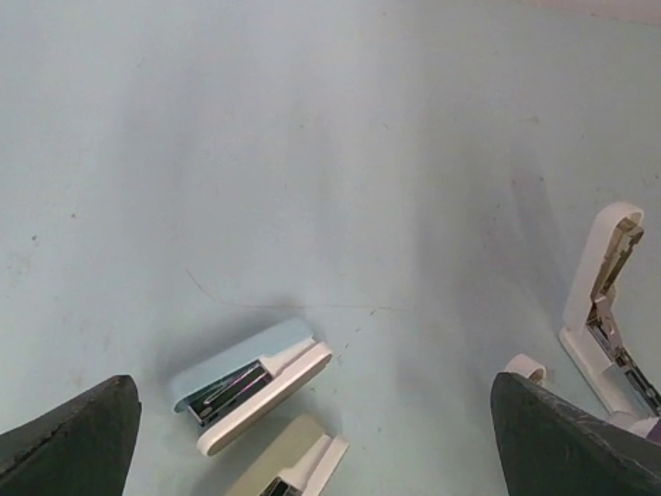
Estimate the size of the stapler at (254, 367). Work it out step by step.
True span ≈ 9.2 cm
Opposite edges: (194, 416), (307, 326)
Span in the image = sqrt((307 - 194)^2 + (416 - 326)^2) = 144 px
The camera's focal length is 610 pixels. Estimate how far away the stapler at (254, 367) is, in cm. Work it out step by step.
Distance from the camera = focal length * true span / span in the image = 610 * 9.2 / 144 = 39.0 cm
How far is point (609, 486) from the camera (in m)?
0.088
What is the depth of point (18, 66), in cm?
49.7
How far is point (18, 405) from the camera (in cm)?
37.4
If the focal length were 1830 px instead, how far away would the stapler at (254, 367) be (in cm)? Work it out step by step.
Distance from the camera = focal length * true span / span in the image = 1830 * 9.2 / 144 = 116.9 cm
